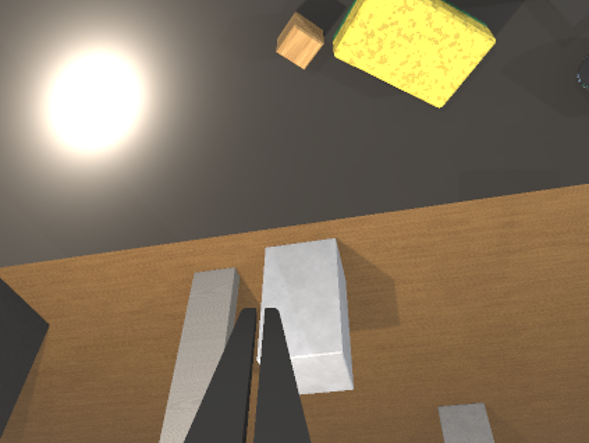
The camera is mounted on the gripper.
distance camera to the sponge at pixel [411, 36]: 0.29 m
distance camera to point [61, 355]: 2.40 m
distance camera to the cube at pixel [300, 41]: 0.30 m
